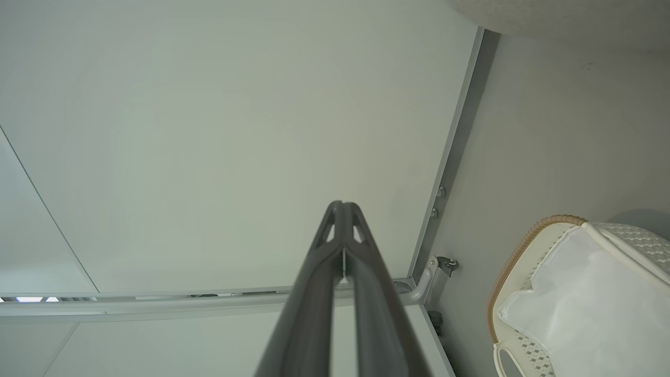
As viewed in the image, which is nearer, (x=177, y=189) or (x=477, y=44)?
(x=477, y=44)

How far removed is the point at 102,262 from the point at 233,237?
453 mm

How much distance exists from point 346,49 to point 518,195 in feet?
1.73

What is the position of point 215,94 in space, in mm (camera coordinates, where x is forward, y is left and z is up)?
(618, 286, 225)

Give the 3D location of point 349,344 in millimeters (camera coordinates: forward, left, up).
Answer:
(771, -49, -474)

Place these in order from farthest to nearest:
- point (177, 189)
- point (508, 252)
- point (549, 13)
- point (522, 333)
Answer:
point (177, 189) → point (508, 252) → point (522, 333) → point (549, 13)

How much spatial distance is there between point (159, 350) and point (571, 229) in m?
1.04

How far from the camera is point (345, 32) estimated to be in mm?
586

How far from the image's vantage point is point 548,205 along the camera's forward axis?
1.683 feet

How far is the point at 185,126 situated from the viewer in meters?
0.65

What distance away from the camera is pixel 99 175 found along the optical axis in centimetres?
67.7

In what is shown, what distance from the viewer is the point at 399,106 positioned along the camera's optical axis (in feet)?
2.23

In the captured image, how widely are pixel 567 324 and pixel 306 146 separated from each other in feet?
2.14

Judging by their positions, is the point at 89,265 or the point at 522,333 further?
the point at 89,265

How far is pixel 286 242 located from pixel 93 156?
1.905 ft

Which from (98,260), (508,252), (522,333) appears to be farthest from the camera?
(98,260)

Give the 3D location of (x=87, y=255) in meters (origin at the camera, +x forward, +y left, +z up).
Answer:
(0.811, 0.806, -0.224)

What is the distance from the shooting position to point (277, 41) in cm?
58.0

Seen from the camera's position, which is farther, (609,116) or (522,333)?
(522,333)

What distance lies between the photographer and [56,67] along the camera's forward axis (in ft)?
1.77

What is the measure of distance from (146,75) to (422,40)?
648mm

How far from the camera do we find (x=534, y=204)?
0.55 meters

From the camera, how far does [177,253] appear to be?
33.37 inches
